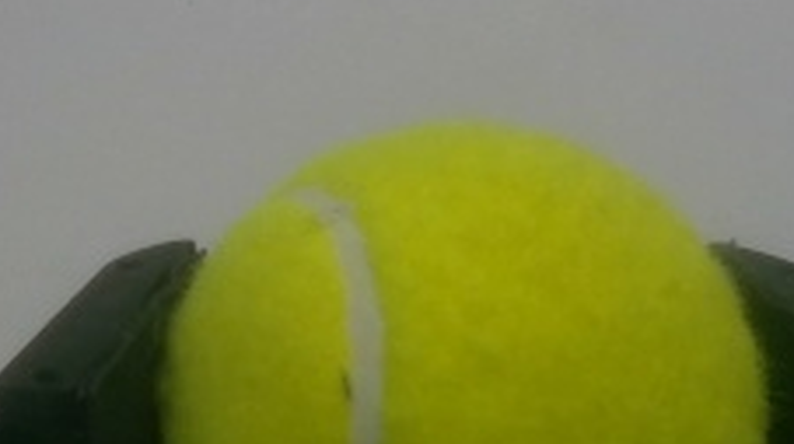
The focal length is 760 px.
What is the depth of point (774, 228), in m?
0.22
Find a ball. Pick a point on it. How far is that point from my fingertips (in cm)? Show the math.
Where the fingertips would meet: pixel (440, 281), depth ≈ 11.2 cm
Ball: pixel (466, 407), depth ≈ 6.3 cm
Ahead = object depth - fingertip depth = 6.3 - 11.2 = -4.9 cm
Right of the fingertips ≈ -0.2 cm
Down from the fingertips ≈ 0.8 cm
Straight-line distance = √(ahead² + right² + down²) = √((-4.9)² + (-0.2)² + 0.8²) = 5.0 cm
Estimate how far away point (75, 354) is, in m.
0.07
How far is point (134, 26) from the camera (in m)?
0.25
